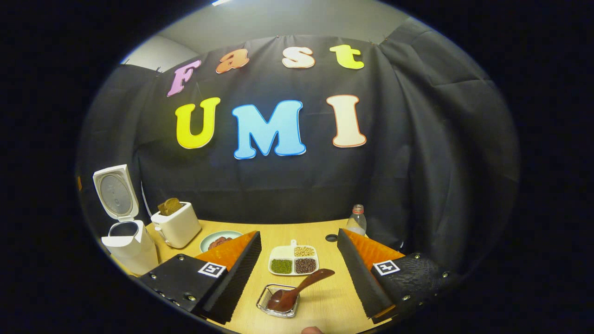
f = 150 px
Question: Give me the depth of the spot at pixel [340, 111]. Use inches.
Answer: Roughly 25.9 inches from the viewpoint.

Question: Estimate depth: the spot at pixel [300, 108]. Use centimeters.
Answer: That's 66.7 centimeters.

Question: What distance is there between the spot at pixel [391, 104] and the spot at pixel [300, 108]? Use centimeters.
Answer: I'd say 48.2 centimeters.

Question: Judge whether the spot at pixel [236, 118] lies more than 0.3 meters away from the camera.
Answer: yes

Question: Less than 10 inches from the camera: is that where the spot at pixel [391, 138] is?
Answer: no

